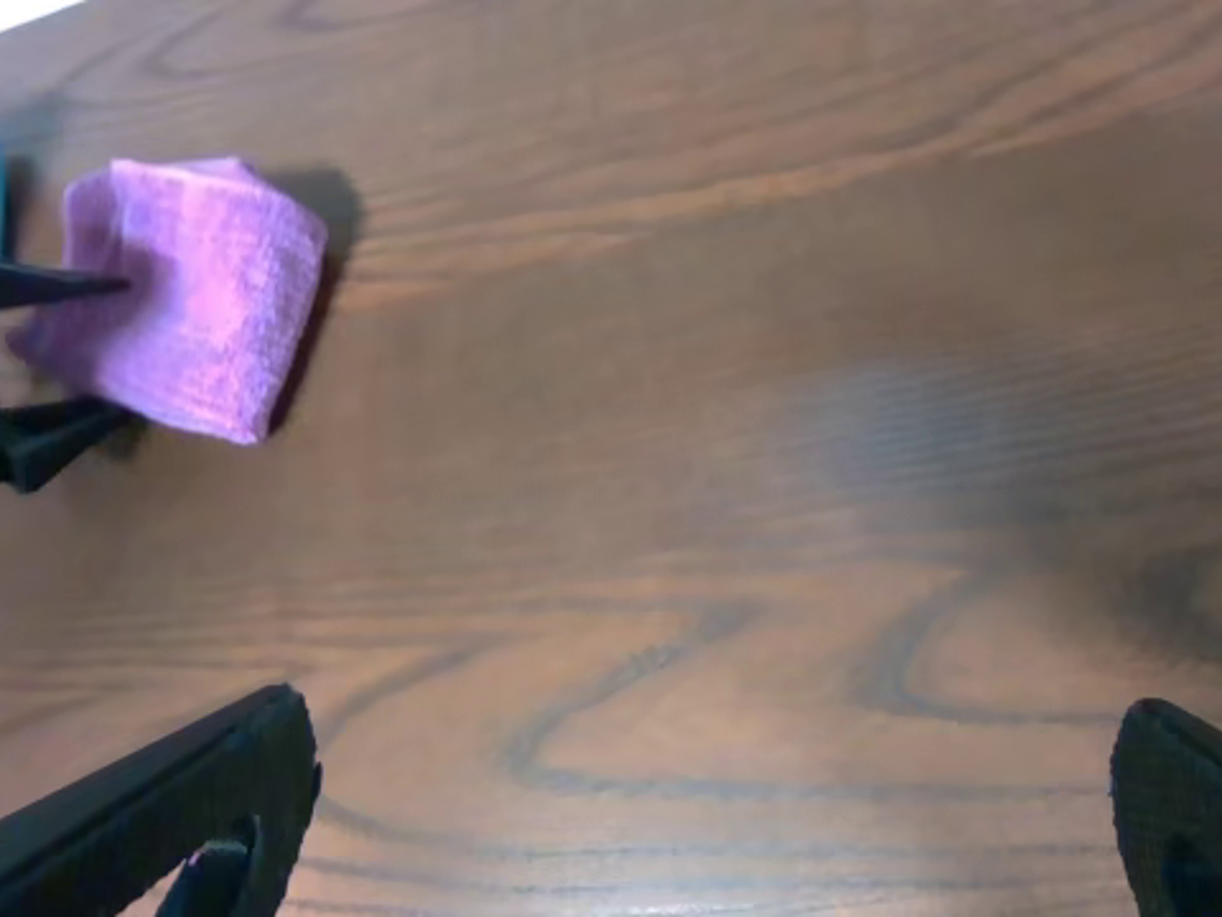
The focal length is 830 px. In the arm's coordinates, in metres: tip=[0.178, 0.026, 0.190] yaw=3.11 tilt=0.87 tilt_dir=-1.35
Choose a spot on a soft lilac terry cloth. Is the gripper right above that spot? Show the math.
Soft lilac terry cloth: pixel (179, 345)
Where the gripper would land: (880, 790)
Offset right in the picture ≈ -0.316 m
Offset up in the picture ≈ 0.198 m
Picture right, in the arm's axes = (cos(yaw), sin(yaw)) = (cos(3.11), sin(3.11)) = (-1.000, 0.032)
Picture up, in the arm's axes = (-sin(yaw), cos(yaw)) = (-0.032, -1.000)
Move = offset right × picture right + offset up × picture up = -0.316 × (-1.000, 0.032) + 0.198 × (-0.032, -1.000) = (0.310, -0.208) m
Goal = tip + move = (0.178, 0.026) + (0.310, -0.208) = (0.488, -0.182) m
Length of the move = √(0.310² + (-0.208)²) = 0.373 m
Lined up (within 0.02 m)? 0.373 ≥ 0.02, so no
